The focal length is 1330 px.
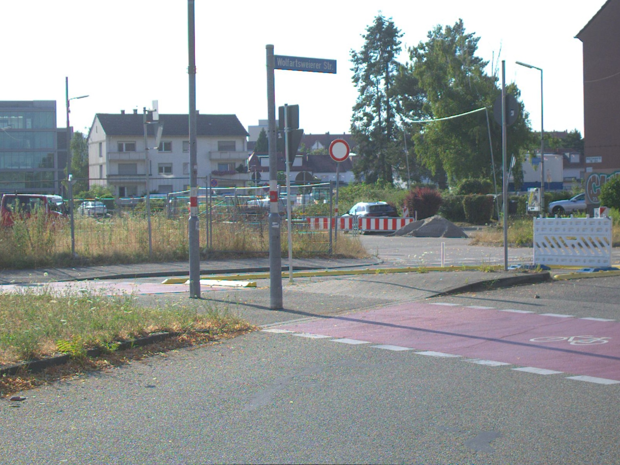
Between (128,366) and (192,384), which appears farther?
(128,366)

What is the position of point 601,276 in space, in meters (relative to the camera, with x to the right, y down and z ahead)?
(5.07, 0.75, 23.14)

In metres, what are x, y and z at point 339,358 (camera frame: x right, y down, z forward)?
(0.27, 1.18, 12.47)

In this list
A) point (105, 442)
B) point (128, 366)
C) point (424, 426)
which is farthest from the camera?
point (128, 366)

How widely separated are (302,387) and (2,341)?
294 centimetres

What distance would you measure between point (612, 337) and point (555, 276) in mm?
9205

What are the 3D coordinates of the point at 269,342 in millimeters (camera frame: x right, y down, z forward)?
(-425, 1137, 13766)

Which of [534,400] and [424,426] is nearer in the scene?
[424,426]

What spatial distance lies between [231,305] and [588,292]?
17.9 feet

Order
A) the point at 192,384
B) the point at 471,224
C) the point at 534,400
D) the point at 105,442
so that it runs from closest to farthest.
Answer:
1. the point at 105,442
2. the point at 534,400
3. the point at 192,384
4. the point at 471,224

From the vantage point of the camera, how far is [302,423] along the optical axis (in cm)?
895

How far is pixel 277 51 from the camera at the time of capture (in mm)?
18117

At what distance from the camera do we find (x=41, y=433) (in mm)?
8605

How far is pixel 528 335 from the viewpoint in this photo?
14265 millimetres

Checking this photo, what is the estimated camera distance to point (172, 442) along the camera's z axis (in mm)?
8245

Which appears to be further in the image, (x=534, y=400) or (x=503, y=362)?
(x=503, y=362)

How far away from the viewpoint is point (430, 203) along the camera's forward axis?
70.0 m

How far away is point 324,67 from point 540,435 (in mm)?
10841

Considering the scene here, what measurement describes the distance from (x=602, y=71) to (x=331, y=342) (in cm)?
5486

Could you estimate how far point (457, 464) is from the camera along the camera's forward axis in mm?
7623

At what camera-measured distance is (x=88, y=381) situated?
35.8ft

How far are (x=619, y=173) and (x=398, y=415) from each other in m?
58.0

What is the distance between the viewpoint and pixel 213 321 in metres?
14.9
